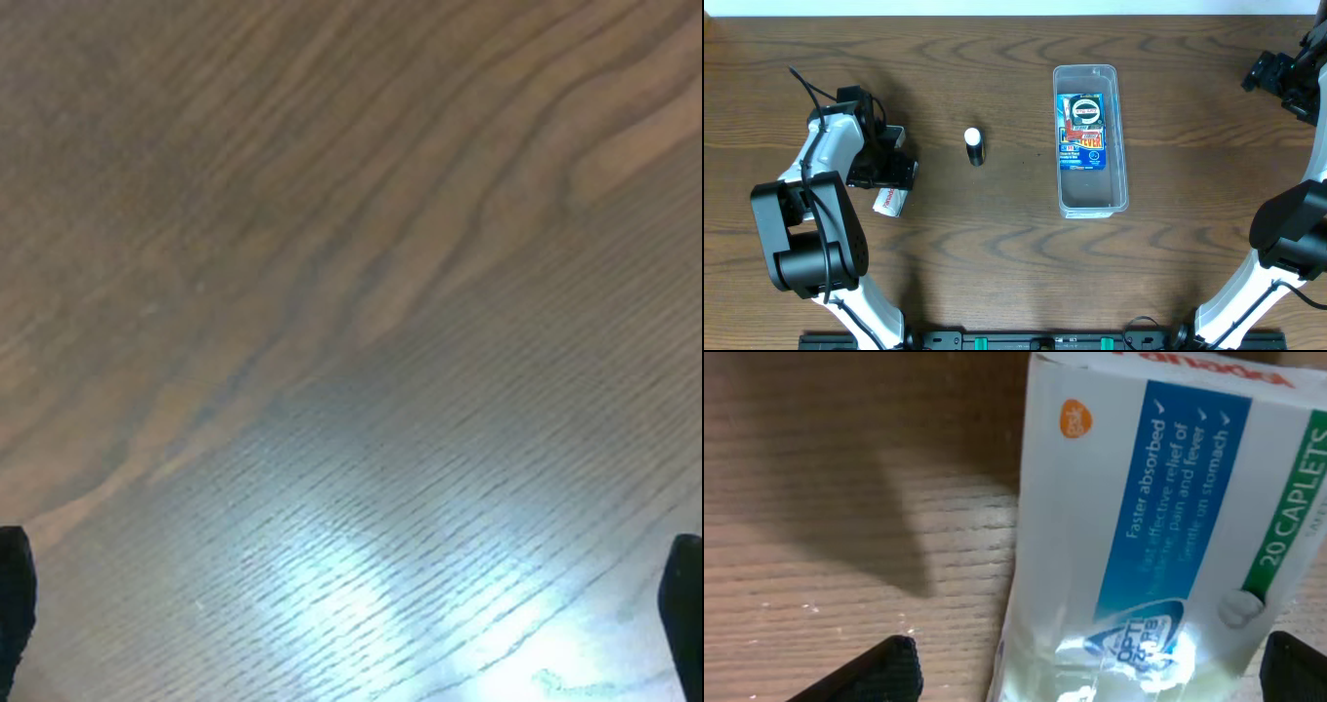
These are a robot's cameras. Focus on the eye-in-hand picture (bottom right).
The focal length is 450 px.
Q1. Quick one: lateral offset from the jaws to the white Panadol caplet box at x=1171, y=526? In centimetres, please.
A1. 1.5 cm right

